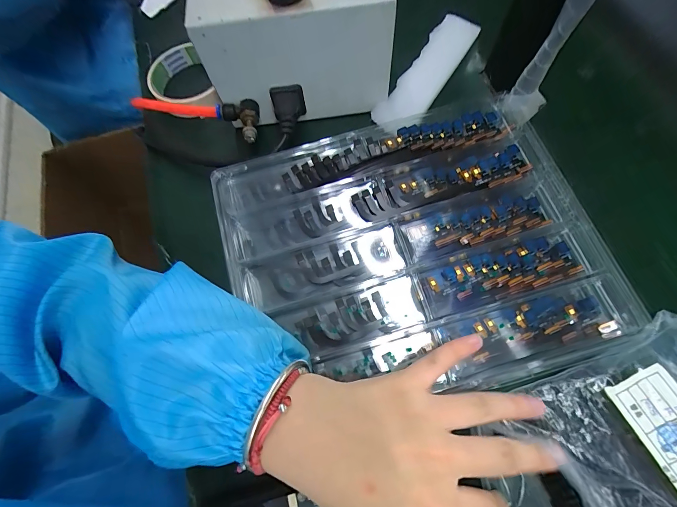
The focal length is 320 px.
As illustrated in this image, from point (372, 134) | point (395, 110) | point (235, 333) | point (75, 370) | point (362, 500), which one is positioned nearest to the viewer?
point (362, 500)

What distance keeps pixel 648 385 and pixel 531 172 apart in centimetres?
16.2

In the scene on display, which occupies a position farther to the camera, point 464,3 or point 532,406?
point 464,3

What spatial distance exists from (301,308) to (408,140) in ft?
0.546

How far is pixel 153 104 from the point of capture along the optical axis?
0.304m

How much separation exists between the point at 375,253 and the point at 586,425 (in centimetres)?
17.2

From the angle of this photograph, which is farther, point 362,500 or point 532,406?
point 532,406

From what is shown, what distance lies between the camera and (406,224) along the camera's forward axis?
0.833 feet

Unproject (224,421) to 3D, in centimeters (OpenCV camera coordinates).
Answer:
(-5.8, 8.6, 16.4)

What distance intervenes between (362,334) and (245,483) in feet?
0.400

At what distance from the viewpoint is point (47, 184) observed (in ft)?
1.940

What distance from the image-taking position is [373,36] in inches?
11.72

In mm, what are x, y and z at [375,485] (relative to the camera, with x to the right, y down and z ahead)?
(18, 112, 154)

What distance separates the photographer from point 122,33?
0.498 m

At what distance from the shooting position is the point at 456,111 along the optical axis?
0.280 metres

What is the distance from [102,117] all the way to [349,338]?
596 mm

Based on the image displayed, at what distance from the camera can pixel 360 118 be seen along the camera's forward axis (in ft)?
1.061

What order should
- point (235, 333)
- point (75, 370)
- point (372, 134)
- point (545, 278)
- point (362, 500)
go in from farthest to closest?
point (372, 134)
point (545, 278)
point (75, 370)
point (235, 333)
point (362, 500)

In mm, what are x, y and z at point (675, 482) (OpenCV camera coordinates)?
(189, 128, 180)

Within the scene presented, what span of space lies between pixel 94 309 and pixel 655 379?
347 mm

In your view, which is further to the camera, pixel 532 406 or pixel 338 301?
pixel 338 301

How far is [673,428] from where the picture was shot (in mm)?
187

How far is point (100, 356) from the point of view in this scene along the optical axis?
19.8cm
